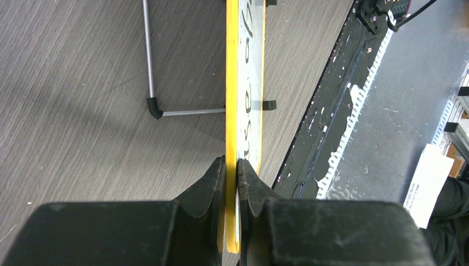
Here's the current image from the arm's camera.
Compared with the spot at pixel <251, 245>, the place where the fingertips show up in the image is higher.
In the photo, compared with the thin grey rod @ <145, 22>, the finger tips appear lower.
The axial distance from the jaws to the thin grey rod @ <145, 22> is 178 mm.
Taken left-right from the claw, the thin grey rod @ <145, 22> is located 94 mm left.
